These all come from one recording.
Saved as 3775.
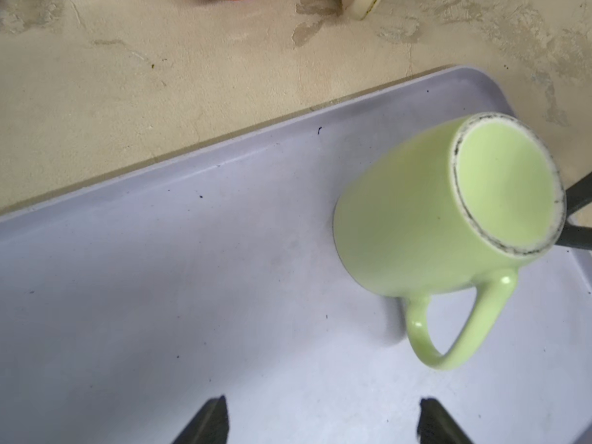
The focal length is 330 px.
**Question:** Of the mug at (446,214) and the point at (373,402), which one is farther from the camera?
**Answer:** point at (373,402)

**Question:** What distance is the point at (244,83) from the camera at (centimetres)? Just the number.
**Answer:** 22.6

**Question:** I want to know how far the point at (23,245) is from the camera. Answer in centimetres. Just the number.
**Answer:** 18.0

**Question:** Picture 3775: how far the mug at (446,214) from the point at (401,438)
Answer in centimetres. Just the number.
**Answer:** 14.3

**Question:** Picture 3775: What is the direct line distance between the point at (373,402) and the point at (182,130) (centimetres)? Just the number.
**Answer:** 19.4

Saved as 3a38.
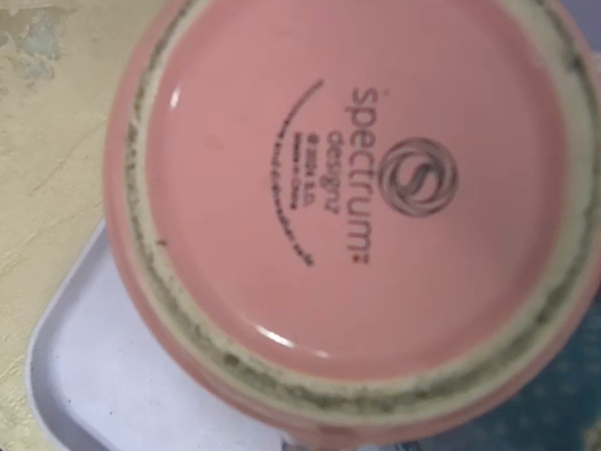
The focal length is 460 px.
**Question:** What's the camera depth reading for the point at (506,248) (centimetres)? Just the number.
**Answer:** 7.8

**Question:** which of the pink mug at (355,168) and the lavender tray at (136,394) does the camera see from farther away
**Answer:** lavender tray

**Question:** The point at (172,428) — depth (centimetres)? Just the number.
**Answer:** 18.0

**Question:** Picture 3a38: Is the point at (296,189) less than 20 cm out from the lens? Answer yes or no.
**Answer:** Yes.

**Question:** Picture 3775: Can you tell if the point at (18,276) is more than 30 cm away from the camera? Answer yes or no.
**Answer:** No.

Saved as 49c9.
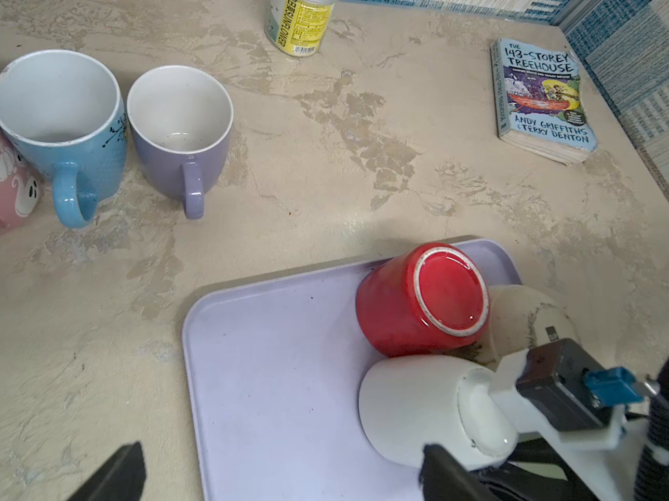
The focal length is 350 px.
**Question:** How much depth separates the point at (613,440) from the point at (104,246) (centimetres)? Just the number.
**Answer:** 10.1

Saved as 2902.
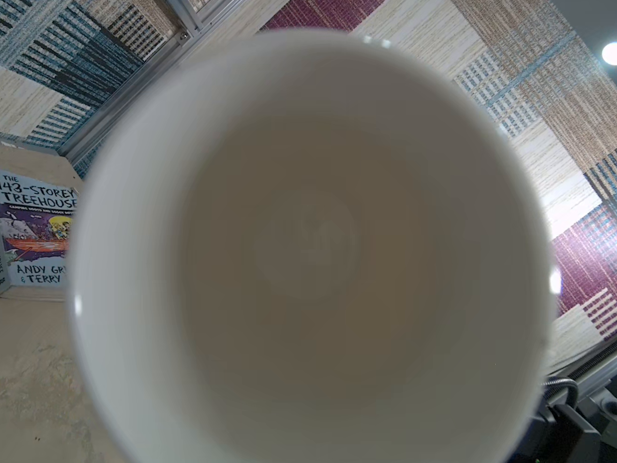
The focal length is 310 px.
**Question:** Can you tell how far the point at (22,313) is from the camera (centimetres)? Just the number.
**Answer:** 35.4

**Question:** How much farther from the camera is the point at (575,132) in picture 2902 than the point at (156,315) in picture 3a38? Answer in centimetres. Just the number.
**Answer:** 58.2

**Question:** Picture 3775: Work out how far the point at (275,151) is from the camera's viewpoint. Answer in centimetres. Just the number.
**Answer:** 21.7

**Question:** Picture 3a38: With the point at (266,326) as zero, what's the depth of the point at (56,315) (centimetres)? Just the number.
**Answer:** 10.0

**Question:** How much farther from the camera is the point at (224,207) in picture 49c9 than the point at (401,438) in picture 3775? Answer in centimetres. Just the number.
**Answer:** 15.0

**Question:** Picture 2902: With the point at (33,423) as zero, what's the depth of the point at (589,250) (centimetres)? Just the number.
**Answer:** 38.0

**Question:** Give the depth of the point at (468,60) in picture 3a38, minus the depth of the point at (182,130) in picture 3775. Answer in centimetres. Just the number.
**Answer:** -13.1

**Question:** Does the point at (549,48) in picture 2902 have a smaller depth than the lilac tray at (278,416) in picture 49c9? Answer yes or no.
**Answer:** No.

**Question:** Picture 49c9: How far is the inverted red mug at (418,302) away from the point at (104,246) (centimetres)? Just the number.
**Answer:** 27.6

